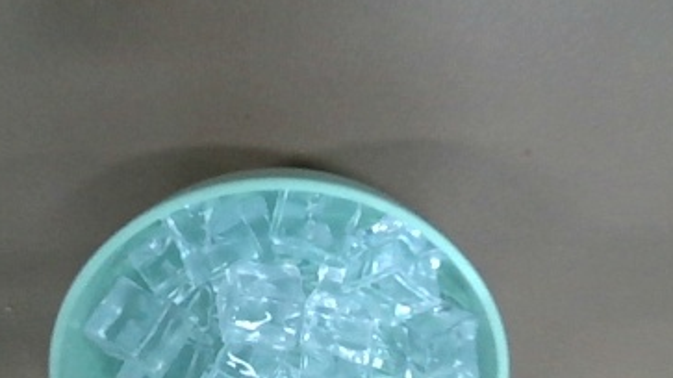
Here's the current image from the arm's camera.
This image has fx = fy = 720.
| width (the ice at (262, 295)) (mm) | 26 |
| camera-to-ice at (262, 295) distance (mm) | 224 |
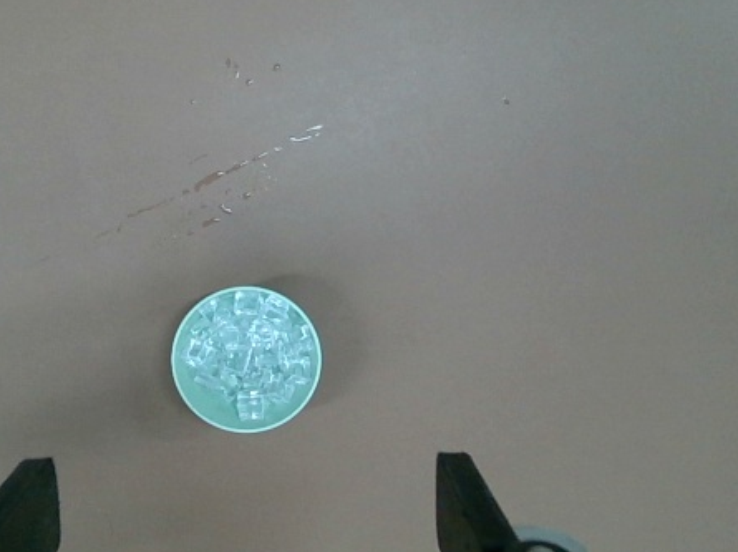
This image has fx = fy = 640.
| width (the pale green round dish at (218, 408)) (mm) | 135 |
| camera-to-pale green round dish at (218, 408) distance (mm) | 589 |
